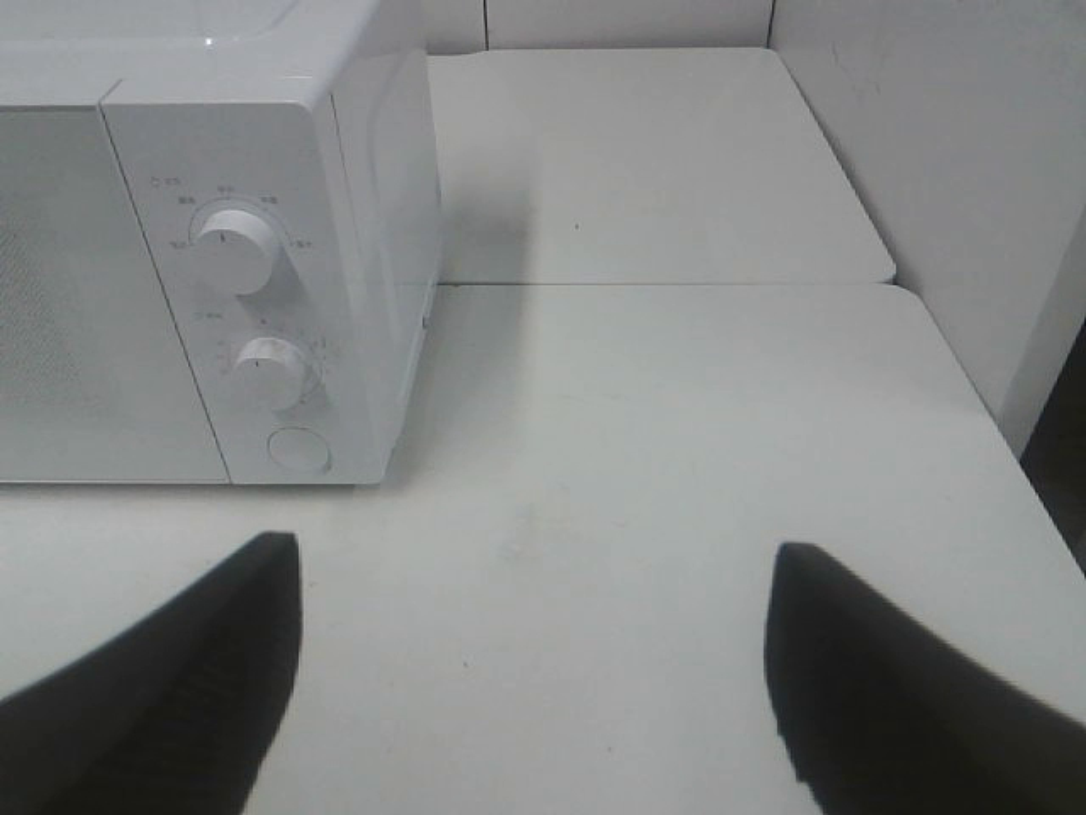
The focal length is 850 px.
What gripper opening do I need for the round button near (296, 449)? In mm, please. 35 mm.
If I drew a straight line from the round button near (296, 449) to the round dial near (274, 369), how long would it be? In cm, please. 7.0 cm.
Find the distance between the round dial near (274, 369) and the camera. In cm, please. 43.0 cm.
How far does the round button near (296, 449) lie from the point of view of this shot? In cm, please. 48.3 cm.
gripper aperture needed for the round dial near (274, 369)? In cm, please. 3.9 cm.
